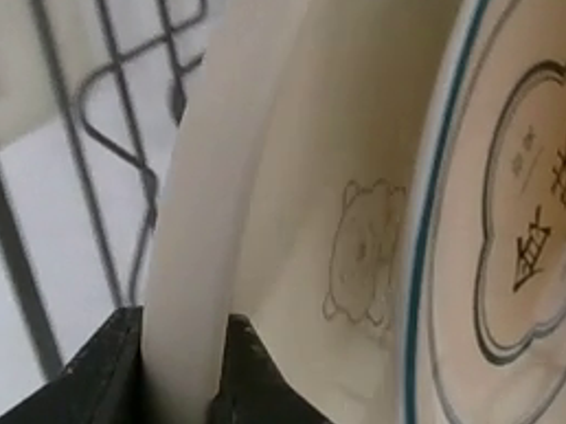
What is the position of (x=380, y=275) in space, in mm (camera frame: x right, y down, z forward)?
(20, 14, 184)

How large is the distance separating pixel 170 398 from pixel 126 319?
0.089ft

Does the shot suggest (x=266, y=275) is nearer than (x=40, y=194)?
Yes

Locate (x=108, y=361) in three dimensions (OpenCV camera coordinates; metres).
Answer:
(-0.024, 0.020, 0.113)

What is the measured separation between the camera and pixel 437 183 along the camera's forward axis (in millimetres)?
132

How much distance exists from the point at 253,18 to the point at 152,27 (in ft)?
0.655

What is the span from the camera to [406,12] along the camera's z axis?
0.176m

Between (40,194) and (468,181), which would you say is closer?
(468,181)

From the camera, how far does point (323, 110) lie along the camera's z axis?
15.9 centimetres

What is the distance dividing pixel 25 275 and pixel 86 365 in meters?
0.149

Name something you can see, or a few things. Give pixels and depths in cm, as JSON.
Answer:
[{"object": "teal-ringed plate", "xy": [536, 179], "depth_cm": 20.0}, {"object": "cream plate", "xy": [292, 201], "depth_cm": 15.5}]

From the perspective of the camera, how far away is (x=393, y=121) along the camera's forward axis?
0.179 meters

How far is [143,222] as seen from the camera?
363 millimetres

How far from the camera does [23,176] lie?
37.2cm

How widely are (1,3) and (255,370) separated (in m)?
0.166

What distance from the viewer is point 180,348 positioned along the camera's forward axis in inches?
4.33

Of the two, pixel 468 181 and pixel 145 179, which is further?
pixel 145 179

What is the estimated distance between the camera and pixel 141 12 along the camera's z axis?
1.001 feet
